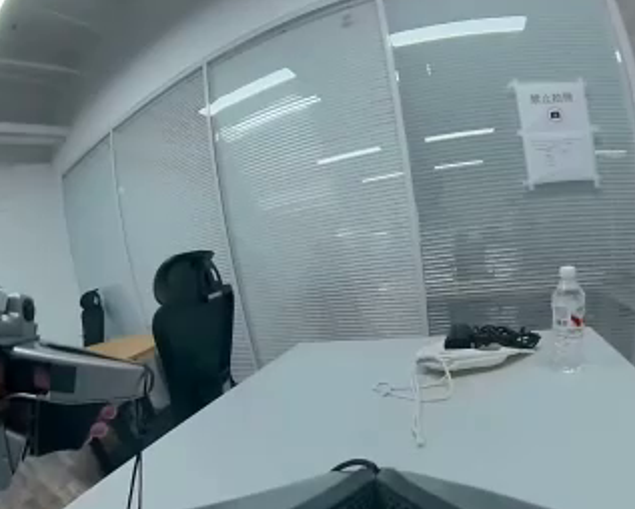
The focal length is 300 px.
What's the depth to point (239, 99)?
About 1.743 m
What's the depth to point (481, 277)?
About 1.224 m
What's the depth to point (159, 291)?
About 0.949 m
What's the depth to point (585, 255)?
About 1.006 m
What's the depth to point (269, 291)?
About 1.739 m
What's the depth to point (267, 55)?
About 1.652 m
